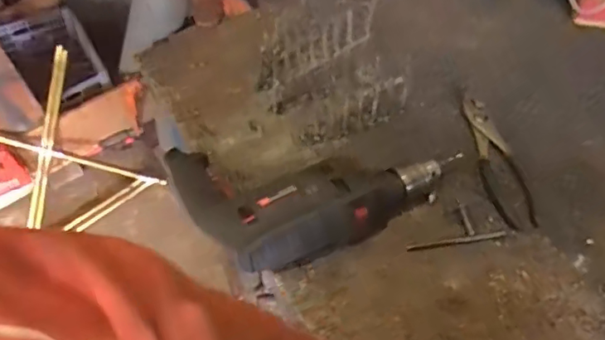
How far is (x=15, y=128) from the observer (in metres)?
1.433

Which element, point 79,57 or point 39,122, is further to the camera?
point 79,57

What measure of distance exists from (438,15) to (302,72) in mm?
277

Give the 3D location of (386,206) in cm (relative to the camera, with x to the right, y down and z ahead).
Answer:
(9.0, 3.9, 54.5)

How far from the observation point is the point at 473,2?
0.775 metres

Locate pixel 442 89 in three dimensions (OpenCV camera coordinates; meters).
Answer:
(0.183, -0.105, 0.666)

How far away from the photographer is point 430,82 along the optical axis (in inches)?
26.07

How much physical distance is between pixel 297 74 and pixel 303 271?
252 mm

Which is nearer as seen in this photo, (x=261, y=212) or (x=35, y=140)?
(x=261, y=212)

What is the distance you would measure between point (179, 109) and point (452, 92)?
0.363 metres

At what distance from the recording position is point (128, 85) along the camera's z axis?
4.749 ft

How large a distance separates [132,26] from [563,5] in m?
1.168

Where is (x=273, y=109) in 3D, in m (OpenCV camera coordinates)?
(-0.038, -0.079, 0.672)

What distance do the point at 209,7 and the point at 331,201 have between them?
1140mm

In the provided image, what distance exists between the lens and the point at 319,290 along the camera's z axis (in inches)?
20.53

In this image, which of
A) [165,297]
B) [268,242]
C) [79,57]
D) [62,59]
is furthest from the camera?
[79,57]

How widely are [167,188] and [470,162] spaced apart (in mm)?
1223

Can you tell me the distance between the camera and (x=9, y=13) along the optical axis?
5.807 ft

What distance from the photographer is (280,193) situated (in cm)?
51.4

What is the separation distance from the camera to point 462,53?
678 mm

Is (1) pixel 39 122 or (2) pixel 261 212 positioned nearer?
(2) pixel 261 212

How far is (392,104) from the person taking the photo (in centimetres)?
63.4

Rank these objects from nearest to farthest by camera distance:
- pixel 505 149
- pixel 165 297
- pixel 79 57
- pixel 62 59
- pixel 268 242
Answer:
1. pixel 165 297
2. pixel 268 242
3. pixel 505 149
4. pixel 62 59
5. pixel 79 57
